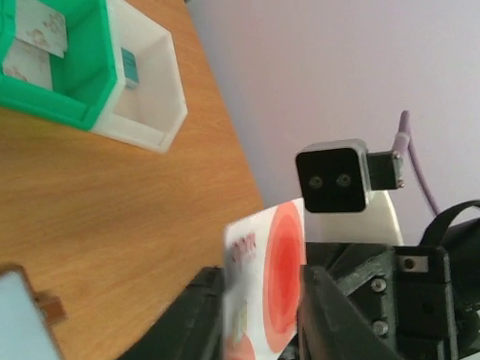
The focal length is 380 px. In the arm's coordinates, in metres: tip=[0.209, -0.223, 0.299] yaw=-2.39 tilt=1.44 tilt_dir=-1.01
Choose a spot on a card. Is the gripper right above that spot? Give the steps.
Card: at (249, 328)
Going straight down, the gripper lands at: (239, 295)
Offset right in the image ≈ 0.011 m
Offset up in the image ≈ -0.003 m
Image right, in the arm's axes = (cos(yaw), sin(yaw)) = (cos(-2.39), sin(-2.39)) = (-0.731, -0.683)
Image up, in the arm's axes = (-sin(yaw), cos(yaw)) = (0.683, -0.731)
Move = offset right * image right + offset up * image up = 0.011 * (-0.731, -0.683) + (-0.003) * (0.683, -0.731) = (-0.010, -0.005) m
New position = tip + move = (0.209, -0.223) + (-0.010, -0.005) = (0.199, -0.228) m
Distance to move = sqrt((-0.010)^2 + (-0.005)^2) = 0.011 m
Lined up (within 0.02 m)? 0.011 < 0.02, so yes
